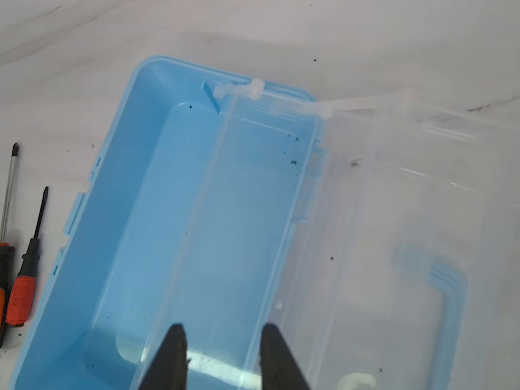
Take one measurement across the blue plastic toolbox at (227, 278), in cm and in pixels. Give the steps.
Physical span: about 31.7 cm
Opposite edges: (61, 250), (491, 325)
Span in the image = sqrt((491 - 61)^2 + (325 - 250)^2) = 436 px
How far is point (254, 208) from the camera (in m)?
0.29
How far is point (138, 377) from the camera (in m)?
0.27
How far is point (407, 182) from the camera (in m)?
0.27
